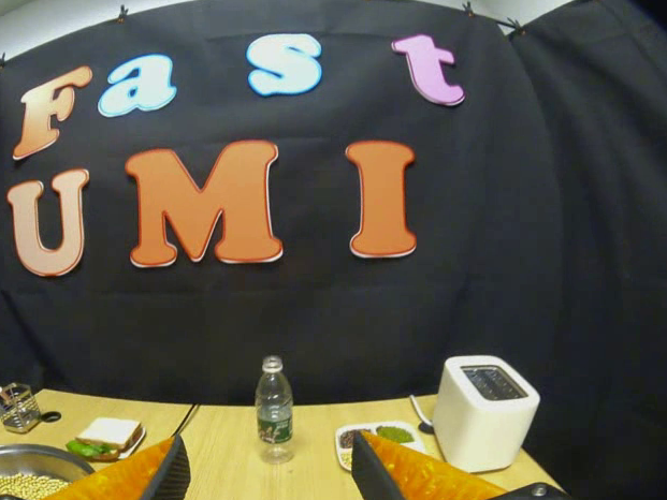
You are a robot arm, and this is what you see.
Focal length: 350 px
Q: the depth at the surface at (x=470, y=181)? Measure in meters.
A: 0.78 m
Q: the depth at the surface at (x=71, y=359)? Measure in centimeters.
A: 66 cm
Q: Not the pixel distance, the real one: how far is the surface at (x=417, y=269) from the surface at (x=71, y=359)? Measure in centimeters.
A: 91 cm
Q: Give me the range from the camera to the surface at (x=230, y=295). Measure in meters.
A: 0.72 m
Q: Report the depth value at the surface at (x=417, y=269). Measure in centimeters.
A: 76 cm
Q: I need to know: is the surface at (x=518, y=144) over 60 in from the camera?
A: no
